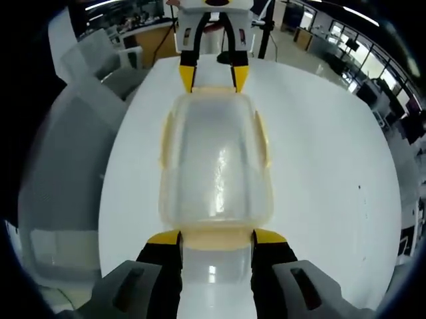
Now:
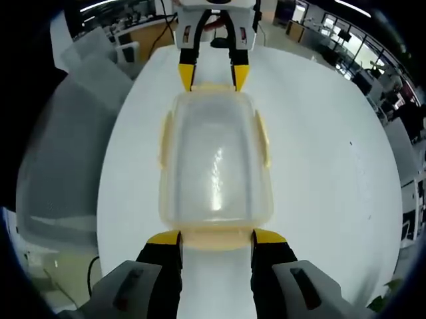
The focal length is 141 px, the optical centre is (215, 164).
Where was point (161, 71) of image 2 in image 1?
[159, 94]
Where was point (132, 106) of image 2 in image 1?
[126, 141]
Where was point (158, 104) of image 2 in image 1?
[153, 144]
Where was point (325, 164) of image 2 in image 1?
[329, 218]
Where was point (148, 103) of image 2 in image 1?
[143, 141]
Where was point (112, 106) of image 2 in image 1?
[104, 139]
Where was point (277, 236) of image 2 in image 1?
on the gripper
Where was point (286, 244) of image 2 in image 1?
on the gripper
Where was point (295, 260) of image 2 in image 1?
on the gripper
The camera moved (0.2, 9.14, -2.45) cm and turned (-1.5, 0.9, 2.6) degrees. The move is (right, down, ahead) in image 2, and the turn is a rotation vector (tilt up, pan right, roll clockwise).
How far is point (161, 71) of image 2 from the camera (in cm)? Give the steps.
Match in image 1: (159, 94)
Lens distortion: too large to triangulate
Depth: about 31.9 cm
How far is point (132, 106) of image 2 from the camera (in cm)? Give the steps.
Match in image 1: (126, 141)
Lens distortion: too large to triangulate
Depth: about 26.8 cm
